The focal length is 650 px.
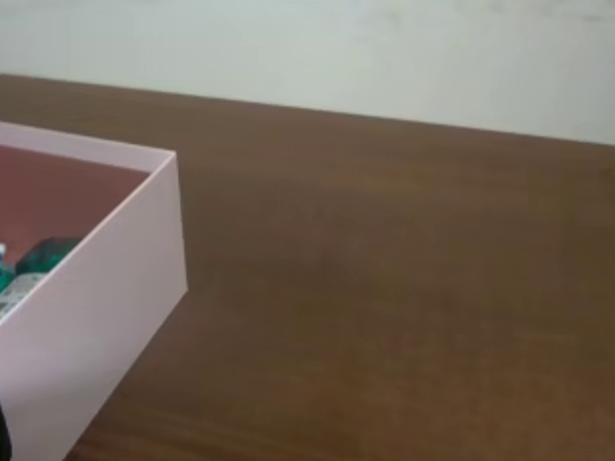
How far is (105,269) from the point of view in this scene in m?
0.296

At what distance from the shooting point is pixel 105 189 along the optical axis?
14.81 inches

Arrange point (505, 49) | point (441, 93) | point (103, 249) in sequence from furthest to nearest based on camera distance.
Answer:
point (441, 93), point (505, 49), point (103, 249)

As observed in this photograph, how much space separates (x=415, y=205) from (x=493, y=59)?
182mm

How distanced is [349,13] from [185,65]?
0.583 feet

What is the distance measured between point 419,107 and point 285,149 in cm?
14.5

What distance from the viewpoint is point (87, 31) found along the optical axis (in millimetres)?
650

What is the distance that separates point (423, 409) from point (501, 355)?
0.061 metres

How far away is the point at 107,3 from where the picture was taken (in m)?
0.629

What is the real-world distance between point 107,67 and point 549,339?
0.513 meters

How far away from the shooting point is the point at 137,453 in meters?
0.298

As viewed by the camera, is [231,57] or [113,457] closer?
[113,457]

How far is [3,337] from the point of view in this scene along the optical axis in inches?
9.33

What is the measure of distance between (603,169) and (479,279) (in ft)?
0.700

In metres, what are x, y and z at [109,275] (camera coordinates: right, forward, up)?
(-0.090, 0.301, -0.020)

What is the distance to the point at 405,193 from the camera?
0.502 metres

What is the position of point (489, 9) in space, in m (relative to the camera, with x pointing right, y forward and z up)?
(0.159, 0.549, 0.193)

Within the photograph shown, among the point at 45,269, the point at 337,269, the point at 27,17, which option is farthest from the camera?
the point at 27,17

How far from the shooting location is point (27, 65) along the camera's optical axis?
689 millimetres

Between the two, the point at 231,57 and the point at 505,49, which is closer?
the point at 505,49

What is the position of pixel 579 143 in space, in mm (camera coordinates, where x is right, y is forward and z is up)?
(251, 588, 80)

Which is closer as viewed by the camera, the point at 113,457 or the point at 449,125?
the point at 113,457

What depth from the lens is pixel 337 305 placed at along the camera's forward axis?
0.388 meters
